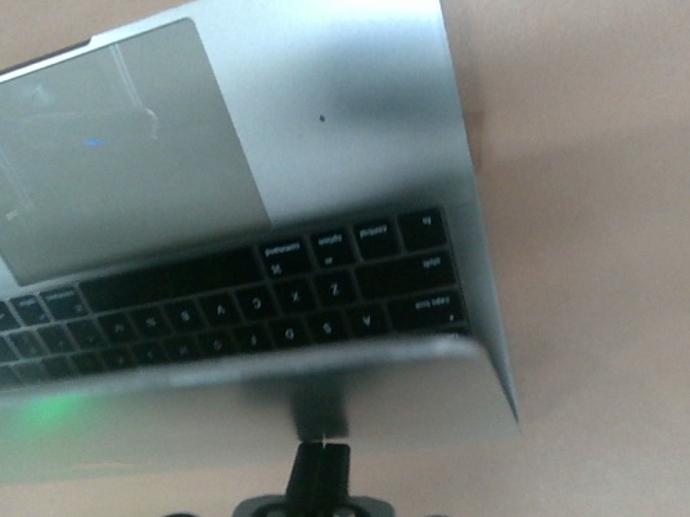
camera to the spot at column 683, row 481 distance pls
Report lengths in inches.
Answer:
10.1
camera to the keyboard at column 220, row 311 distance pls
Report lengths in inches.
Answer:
9.7
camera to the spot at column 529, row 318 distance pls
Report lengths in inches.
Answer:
9.1
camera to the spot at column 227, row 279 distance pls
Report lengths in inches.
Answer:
9.4
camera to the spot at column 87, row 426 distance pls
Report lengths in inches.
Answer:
7.0
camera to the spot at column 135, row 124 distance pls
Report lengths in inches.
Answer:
8.4
